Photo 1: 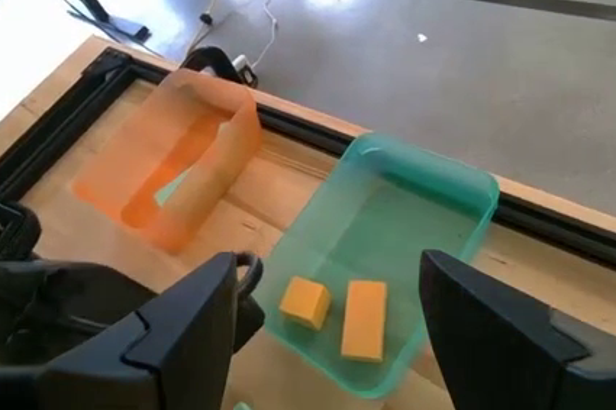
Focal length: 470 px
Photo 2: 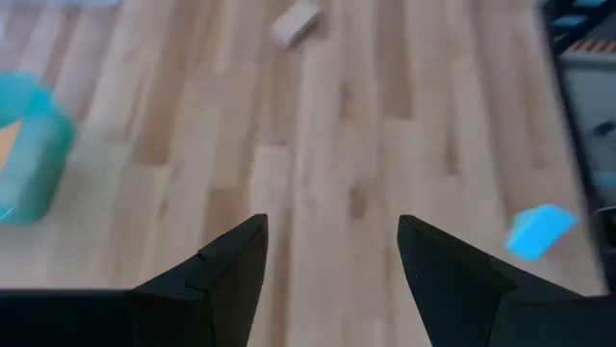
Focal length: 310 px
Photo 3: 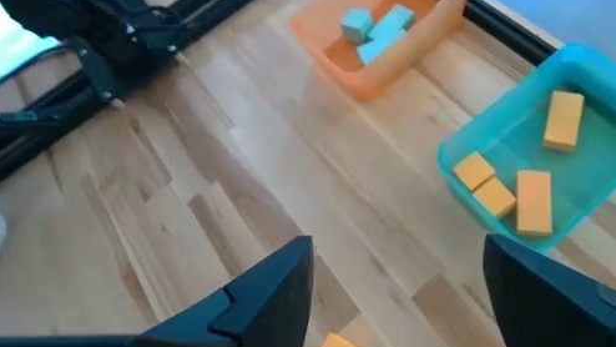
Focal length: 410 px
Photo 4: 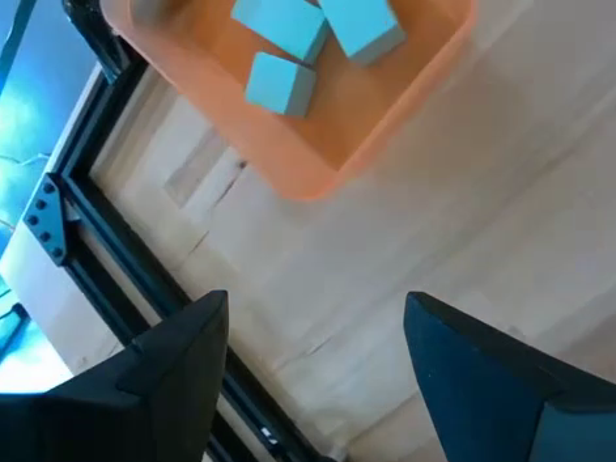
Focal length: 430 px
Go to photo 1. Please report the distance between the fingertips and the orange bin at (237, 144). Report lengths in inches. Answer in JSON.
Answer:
{"estimate_in": 15.8}
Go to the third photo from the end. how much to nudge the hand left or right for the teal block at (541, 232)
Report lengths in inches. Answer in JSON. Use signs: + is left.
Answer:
{"left_in": -8.3}
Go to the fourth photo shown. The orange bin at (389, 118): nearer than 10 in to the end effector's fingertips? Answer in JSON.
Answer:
{"estimate": true}
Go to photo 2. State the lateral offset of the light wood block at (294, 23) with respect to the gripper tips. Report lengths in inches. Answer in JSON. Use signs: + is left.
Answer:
{"left_in": 1.2}
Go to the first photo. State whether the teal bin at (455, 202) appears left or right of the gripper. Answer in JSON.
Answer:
{"estimate": "right"}
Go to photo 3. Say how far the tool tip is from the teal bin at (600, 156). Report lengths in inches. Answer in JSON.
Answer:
{"estimate_in": 14.6}
